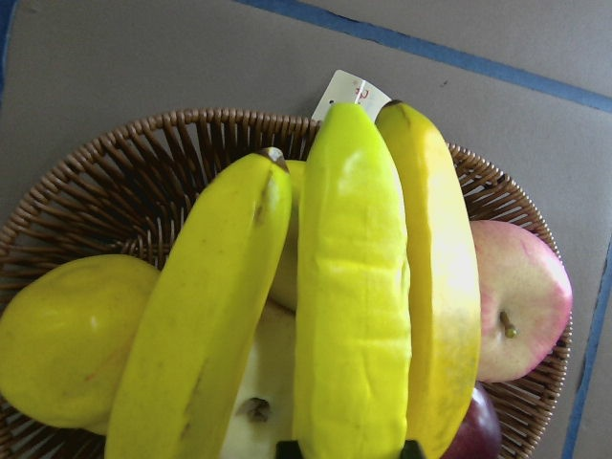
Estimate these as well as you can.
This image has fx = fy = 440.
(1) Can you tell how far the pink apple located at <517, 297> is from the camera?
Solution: The pink apple located at <517, 297> sits about 20.7 centimetres away.
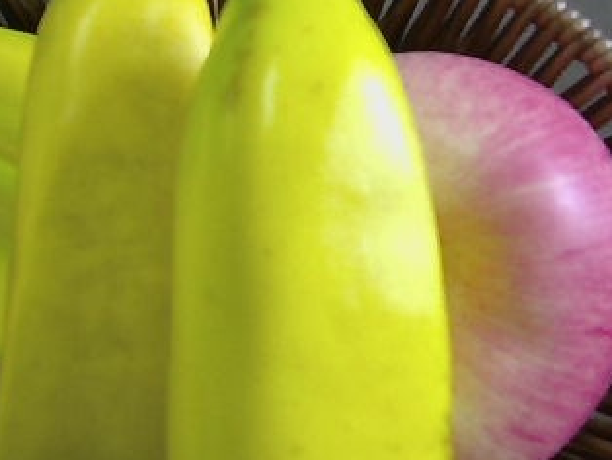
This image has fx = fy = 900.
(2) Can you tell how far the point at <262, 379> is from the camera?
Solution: The point at <262, 379> sits about 11.8 centimetres away.
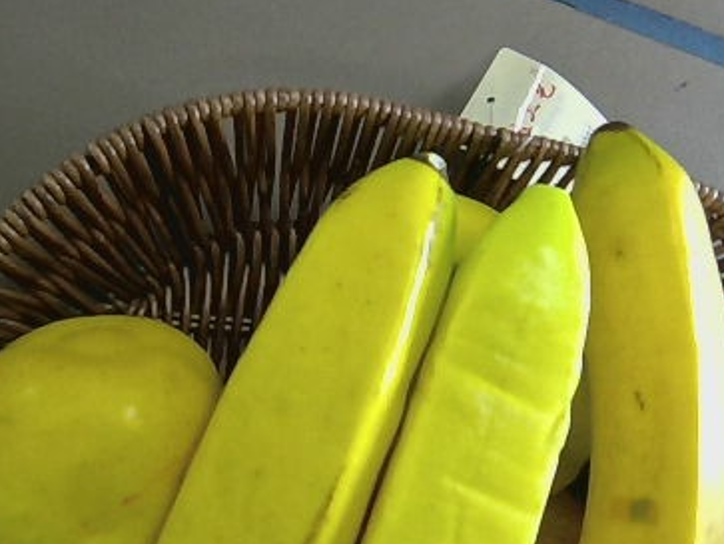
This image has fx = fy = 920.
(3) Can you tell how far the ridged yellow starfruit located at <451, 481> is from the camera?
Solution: The ridged yellow starfruit located at <451, 481> sits about 19.9 centimetres away.
